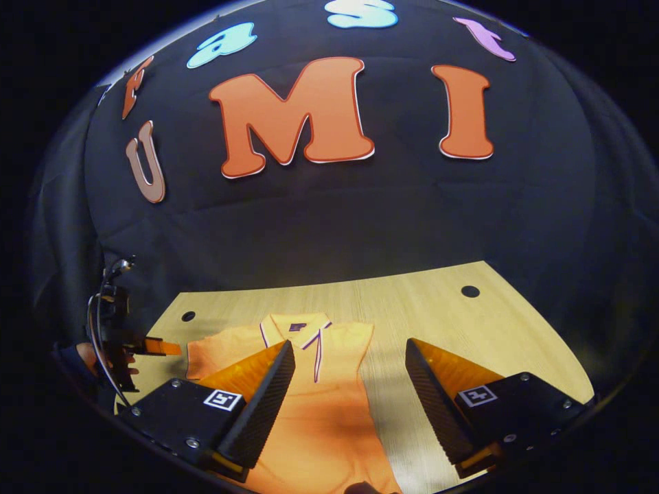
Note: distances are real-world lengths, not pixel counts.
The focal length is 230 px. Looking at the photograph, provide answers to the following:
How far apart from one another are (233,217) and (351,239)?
1.008ft

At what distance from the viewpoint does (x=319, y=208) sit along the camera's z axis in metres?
0.501

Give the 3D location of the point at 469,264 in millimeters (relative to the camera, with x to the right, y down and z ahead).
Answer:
(436, 60, 587)

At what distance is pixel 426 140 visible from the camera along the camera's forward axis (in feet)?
1.294

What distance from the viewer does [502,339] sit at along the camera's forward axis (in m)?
0.303

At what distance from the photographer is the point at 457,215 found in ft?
1.619

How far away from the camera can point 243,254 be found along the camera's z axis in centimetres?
58.2

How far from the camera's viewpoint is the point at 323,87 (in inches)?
13.34

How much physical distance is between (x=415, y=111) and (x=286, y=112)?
10.67 inches

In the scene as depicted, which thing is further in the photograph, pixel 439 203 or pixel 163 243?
pixel 163 243

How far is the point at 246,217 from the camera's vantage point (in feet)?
1.701

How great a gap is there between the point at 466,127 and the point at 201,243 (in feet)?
2.532

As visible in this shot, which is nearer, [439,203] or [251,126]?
[251,126]

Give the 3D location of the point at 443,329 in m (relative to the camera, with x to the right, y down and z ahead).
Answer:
(0.236, 0.196, 0.385)

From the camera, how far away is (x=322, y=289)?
1.990 feet

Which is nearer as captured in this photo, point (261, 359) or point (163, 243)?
point (261, 359)

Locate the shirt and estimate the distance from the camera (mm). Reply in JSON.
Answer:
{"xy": [329, 412], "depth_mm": 255}

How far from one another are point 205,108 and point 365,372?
726 millimetres
